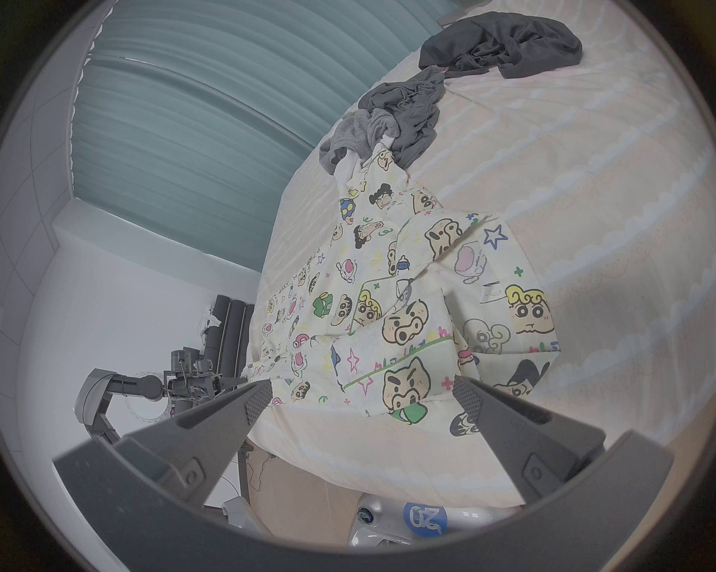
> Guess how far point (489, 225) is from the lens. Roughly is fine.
161 mm or so.
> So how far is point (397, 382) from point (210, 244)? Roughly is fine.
That's roughly 2402 mm.
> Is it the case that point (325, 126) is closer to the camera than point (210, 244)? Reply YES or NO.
YES
